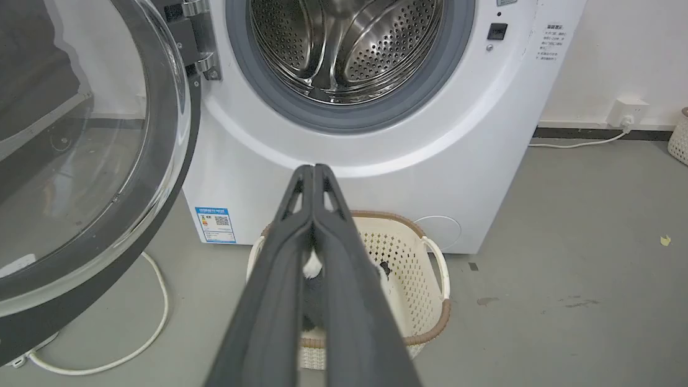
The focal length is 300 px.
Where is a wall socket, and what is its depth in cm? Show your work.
Position in the image: (628, 106)
Edge pixels: (612, 107), (640, 120)
Size in the image = sqrt((640 - 612)^2 + (120 - 107)^2) = 31 px
Real size ≈ 10.4 cm
Depth = focal length * real size / size in the image = 300 * 10.4 / 31 = 100.6 cm
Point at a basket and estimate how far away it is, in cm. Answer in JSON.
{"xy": [396, 242], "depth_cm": 57.8}
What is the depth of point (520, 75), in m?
0.416
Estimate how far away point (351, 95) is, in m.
0.492
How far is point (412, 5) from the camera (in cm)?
40.9
